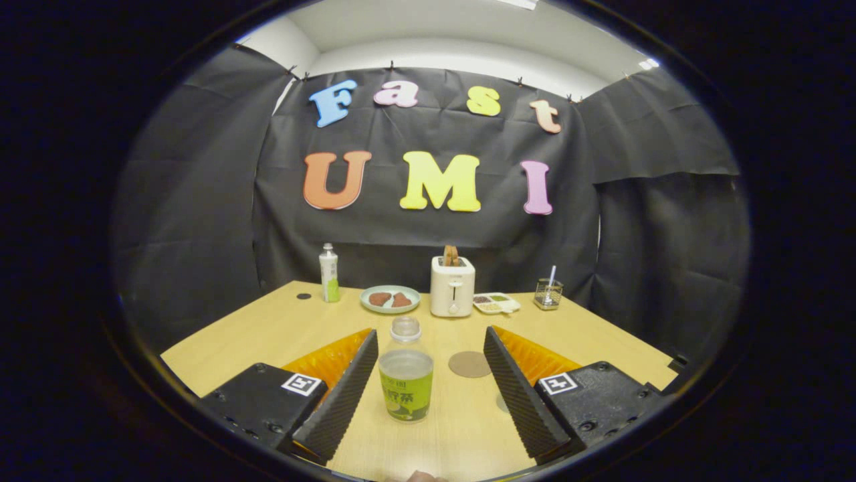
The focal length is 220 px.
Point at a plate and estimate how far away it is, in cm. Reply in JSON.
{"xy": [390, 288], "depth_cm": 77.4}
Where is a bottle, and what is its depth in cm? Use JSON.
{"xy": [405, 363], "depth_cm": 17.3}
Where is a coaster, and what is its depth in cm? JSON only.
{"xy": [468, 362], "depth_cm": 37.3}
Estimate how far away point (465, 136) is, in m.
0.91
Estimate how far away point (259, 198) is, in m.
0.75
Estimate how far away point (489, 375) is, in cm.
32.6
